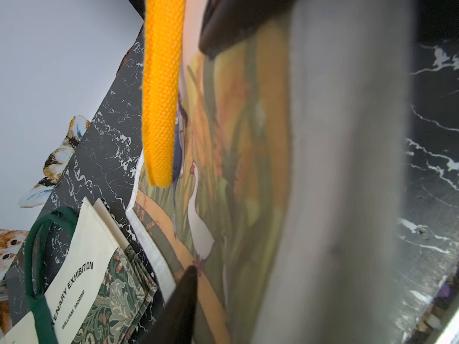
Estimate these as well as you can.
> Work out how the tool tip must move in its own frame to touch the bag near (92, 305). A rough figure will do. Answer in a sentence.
Shift 242 mm to the left, 270 mm down and 139 mm forward.
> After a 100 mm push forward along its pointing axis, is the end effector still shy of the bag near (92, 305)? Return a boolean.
True
